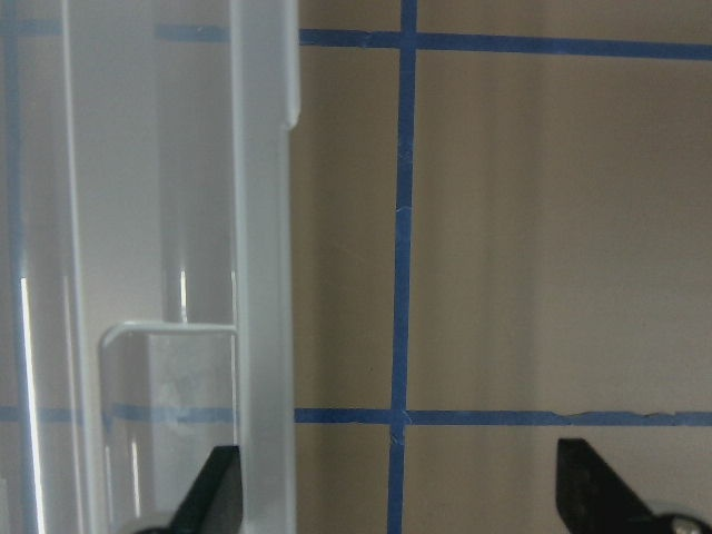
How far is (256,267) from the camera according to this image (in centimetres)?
23.8

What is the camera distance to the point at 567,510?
0.454 ft

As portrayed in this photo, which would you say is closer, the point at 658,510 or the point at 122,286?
the point at 122,286

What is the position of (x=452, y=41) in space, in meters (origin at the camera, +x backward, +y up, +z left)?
(-0.314, 0.138, -0.058)

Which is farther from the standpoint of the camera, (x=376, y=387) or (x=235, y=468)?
(x=376, y=387)

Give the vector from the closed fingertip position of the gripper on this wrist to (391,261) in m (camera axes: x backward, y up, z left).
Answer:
(-0.168, 0.062, -0.009)

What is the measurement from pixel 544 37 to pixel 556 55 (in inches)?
0.52

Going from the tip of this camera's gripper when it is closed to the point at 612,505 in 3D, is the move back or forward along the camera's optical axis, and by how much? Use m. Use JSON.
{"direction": "back", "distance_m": 0.047}

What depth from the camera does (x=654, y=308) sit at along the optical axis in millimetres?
338

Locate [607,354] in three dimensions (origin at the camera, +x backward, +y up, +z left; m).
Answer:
(-0.341, -0.057, -0.165)

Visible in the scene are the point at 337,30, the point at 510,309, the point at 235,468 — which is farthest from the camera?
the point at 510,309

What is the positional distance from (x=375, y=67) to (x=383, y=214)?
0.09 m

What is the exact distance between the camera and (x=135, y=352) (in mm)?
324

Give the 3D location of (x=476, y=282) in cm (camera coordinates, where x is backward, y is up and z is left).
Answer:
(-33.2, -0.9, -7.7)

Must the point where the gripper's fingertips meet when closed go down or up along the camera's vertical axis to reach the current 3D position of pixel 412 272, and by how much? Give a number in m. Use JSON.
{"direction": "up", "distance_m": 0.056}

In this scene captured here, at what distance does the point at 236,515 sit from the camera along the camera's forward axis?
0.14m

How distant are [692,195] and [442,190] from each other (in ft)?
0.53

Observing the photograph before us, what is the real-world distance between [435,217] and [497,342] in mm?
91

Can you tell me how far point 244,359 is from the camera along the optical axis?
0.18 meters

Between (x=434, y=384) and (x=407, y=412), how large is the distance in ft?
0.08

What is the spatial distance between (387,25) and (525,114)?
0.330 feet

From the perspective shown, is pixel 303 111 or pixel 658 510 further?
pixel 658 510

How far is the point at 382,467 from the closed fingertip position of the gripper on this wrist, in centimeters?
19.8

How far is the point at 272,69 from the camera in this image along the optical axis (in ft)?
1.02

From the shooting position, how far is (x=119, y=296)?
1.063ft

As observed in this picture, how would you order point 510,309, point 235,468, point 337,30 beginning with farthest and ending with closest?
point 510,309, point 337,30, point 235,468

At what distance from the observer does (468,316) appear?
0.33 metres
